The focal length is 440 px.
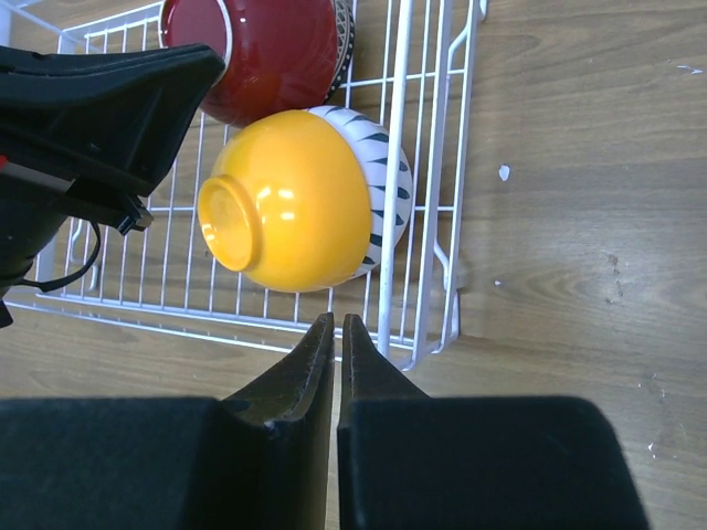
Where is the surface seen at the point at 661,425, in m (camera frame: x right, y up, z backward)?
(0.178, -0.093, -0.250)

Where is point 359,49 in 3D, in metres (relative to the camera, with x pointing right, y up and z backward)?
(0.002, 0.172, -0.340)

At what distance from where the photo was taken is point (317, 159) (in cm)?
22.5

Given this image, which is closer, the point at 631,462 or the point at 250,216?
the point at 250,216

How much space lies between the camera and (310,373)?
93 millimetres

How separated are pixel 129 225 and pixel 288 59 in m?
0.13

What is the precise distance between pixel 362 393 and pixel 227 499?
43 millimetres

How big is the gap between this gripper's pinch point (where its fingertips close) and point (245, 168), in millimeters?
118

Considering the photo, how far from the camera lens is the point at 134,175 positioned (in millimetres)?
226

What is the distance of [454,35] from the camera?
1.019 ft

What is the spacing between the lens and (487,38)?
0.30 metres

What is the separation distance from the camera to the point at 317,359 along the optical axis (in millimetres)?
102

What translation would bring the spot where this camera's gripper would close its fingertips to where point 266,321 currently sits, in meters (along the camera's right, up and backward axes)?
(-0.070, -0.027, -0.220)

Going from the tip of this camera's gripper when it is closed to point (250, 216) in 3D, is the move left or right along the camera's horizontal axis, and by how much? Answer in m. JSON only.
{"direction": "left", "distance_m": 0.048}

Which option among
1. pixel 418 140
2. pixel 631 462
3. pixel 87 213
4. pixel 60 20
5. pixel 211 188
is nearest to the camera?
pixel 87 213

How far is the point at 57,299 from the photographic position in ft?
1.62

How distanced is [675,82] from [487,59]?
11.3 centimetres

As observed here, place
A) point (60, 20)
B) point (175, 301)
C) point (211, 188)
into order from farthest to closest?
point (60, 20) → point (175, 301) → point (211, 188)

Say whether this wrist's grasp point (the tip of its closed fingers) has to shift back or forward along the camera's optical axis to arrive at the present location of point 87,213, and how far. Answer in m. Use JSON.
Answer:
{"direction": "forward", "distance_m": 0.060}

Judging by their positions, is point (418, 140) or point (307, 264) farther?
point (418, 140)

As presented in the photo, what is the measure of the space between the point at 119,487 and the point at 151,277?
443 mm

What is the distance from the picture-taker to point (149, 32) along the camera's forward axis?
17.49 inches

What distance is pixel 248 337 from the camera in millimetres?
379

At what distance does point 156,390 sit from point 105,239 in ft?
0.57

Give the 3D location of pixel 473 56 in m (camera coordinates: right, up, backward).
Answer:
(0.082, 0.148, -0.303)

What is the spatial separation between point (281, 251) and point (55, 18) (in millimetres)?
522

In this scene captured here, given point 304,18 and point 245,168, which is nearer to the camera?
point 245,168
